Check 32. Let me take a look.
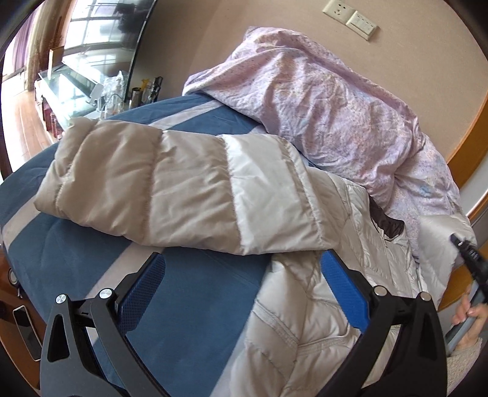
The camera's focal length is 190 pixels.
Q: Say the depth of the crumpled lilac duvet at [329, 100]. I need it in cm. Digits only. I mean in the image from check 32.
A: 37
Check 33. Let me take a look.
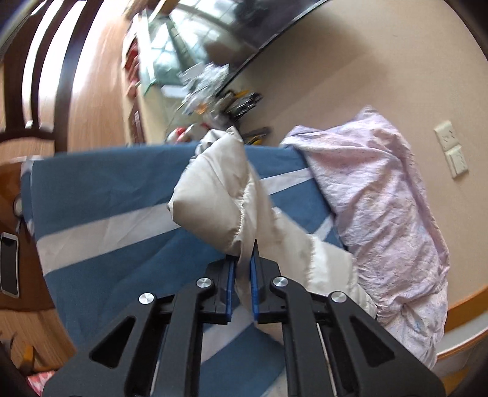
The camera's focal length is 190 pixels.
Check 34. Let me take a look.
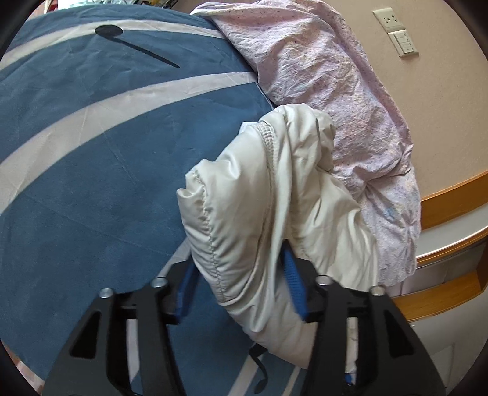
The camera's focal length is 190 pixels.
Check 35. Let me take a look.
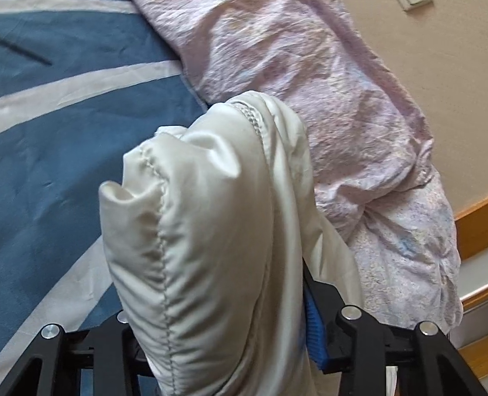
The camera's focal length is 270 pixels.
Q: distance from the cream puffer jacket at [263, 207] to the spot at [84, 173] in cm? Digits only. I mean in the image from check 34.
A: 11
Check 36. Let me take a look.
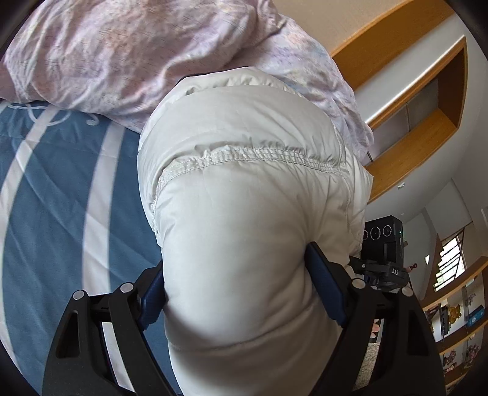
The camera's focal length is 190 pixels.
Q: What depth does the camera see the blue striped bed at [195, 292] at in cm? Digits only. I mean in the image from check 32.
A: 15
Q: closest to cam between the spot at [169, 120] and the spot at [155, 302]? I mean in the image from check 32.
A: spot at [155, 302]
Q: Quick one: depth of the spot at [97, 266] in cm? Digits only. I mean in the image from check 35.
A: 15
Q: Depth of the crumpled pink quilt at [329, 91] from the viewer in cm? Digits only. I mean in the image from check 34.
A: 32
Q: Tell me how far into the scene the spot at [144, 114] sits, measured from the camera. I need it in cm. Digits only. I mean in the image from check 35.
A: 26
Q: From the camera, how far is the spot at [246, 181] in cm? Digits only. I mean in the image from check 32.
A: 22
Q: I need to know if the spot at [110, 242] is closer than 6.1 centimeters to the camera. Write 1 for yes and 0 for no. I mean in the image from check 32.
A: 0
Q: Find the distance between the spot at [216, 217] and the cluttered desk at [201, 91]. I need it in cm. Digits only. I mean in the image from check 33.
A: 67
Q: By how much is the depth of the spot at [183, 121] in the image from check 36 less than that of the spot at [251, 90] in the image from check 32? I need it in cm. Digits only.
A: 29
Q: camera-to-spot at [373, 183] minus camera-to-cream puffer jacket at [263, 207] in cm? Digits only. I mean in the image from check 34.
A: 35
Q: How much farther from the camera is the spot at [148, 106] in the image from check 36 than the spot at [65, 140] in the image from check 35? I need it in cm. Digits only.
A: 4
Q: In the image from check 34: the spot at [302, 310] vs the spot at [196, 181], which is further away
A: spot at [196, 181]
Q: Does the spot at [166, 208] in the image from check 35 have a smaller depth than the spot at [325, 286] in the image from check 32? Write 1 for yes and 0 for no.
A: 1
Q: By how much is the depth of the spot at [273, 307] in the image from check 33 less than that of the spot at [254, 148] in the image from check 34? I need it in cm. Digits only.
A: 5
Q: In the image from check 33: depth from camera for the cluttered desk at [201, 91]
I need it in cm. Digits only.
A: 61
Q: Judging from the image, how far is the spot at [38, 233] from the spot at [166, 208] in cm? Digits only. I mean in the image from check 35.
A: 12
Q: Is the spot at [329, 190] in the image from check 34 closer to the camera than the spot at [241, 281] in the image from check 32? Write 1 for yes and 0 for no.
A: 1
